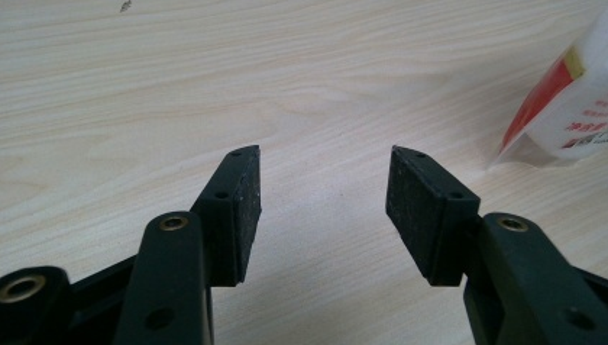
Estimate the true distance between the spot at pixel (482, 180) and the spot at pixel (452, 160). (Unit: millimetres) 18 millimeters.
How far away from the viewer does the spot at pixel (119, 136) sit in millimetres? 162 millimeters.
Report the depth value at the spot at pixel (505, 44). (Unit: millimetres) 237 millimeters.
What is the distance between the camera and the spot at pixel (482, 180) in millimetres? 165 millimeters.
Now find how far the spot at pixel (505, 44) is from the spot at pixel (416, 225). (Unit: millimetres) 220 millimeters.
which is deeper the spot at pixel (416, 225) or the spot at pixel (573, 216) The spot at pixel (573, 216).
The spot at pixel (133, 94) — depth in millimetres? 178 millimeters.
